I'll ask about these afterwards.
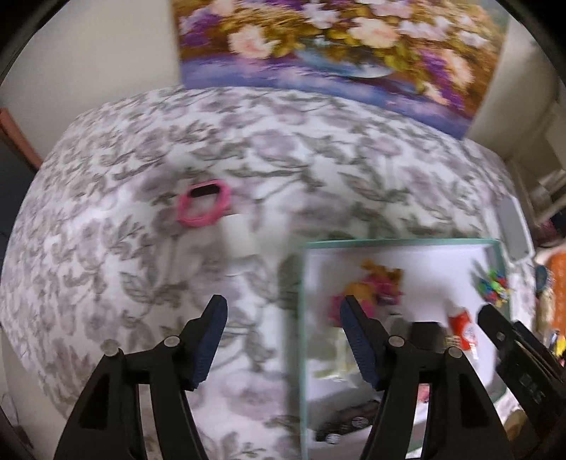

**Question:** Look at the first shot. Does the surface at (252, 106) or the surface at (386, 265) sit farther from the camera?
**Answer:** the surface at (252, 106)

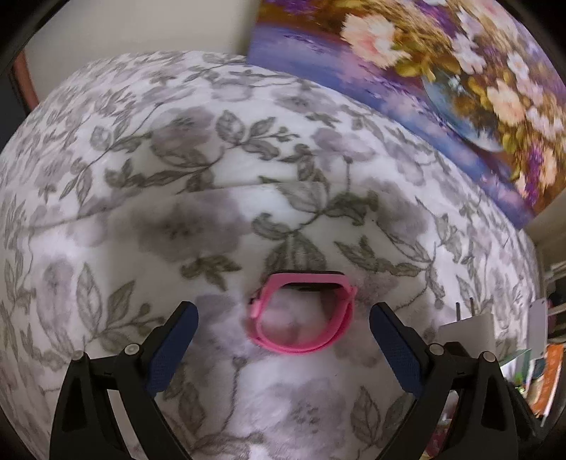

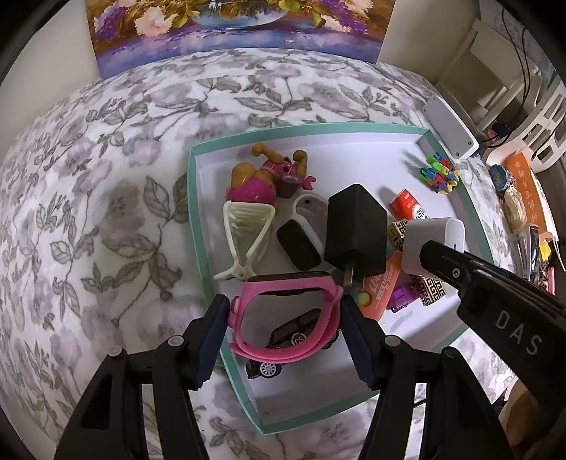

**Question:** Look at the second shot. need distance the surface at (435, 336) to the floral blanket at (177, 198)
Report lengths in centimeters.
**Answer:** around 22 centimeters

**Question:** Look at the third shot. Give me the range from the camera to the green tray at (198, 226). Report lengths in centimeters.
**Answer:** around 15 centimeters

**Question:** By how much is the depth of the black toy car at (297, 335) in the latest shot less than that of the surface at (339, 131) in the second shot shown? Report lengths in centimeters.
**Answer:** 7 centimeters

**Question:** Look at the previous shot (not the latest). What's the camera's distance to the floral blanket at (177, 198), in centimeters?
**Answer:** around 13 centimeters

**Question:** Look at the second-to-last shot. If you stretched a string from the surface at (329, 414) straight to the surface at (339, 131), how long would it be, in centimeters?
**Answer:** around 24 centimeters

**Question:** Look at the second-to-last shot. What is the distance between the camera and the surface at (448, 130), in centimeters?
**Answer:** around 20 centimeters

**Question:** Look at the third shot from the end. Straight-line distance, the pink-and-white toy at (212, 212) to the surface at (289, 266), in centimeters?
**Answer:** around 10 centimeters

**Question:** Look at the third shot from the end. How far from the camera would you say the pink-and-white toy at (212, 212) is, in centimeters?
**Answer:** around 22 centimeters

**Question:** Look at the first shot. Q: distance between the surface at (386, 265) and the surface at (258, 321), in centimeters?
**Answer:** around 14 centimeters

